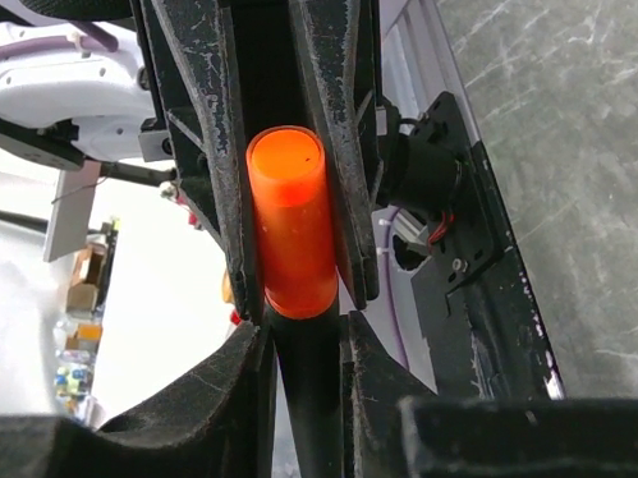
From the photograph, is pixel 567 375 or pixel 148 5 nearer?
pixel 148 5

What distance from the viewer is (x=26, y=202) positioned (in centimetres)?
323.9

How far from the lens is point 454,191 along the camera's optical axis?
47.5 centimetres

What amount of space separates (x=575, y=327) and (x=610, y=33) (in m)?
0.204

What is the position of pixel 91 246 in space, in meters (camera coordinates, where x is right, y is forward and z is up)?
(-1.279, 3.156, -0.041)

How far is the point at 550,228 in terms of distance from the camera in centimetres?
38.8

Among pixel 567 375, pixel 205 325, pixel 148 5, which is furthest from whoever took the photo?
pixel 205 325

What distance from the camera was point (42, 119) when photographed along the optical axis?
1.346ft

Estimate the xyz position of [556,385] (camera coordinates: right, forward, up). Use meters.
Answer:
(0.154, 0.351, -0.095)

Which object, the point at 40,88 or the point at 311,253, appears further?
the point at 40,88

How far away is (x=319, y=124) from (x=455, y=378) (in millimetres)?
363

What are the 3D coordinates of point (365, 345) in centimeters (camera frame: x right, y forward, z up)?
(0.9, 10.9, -2.1)

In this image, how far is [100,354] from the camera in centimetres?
261.7

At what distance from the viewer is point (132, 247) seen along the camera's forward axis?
3.056 meters

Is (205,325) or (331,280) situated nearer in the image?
(331,280)

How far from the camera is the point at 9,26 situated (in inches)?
15.41

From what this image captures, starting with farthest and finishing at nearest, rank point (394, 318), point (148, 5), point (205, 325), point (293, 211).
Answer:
point (205, 325) > point (394, 318) > point (148, 5) > point (293, 211)

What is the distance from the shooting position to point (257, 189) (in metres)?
0.107

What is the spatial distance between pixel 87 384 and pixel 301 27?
2829 millimetres

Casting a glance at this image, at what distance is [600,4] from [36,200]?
11.099ft

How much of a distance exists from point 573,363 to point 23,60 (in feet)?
1.341

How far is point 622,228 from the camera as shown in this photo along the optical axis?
335mm

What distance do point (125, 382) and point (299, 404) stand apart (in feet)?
8.543
